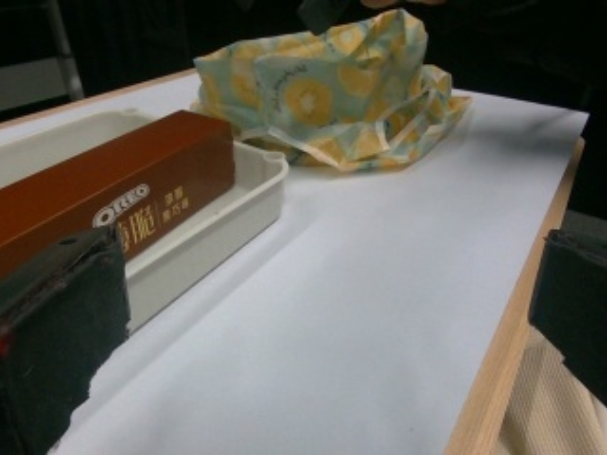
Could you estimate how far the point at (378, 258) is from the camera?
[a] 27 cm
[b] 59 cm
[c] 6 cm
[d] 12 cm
a

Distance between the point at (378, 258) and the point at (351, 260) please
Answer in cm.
2 cm

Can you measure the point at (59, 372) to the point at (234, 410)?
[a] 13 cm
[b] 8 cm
a

